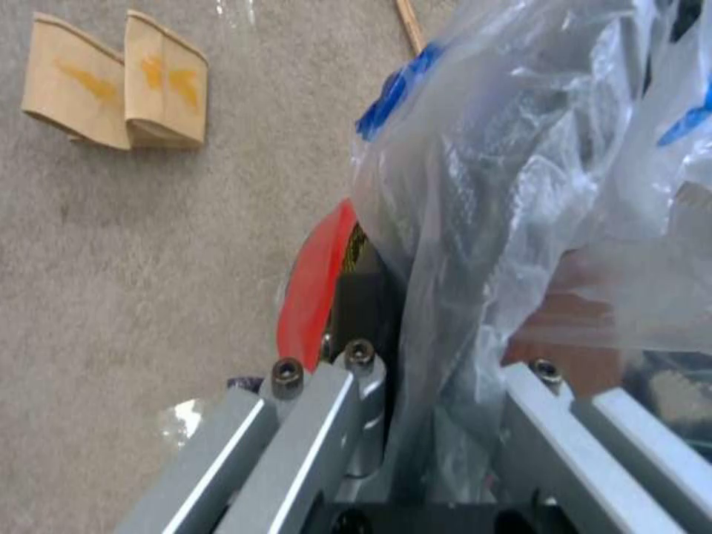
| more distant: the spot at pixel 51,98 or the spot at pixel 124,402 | the spot at pixel 124,402 |
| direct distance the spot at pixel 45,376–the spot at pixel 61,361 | 0.016 m |
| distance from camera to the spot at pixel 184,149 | 0.397 m |
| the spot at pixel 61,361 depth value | 0.352 m |
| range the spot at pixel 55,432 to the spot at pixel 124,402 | 0.062 m |
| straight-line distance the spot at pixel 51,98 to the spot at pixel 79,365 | 0.189 m |
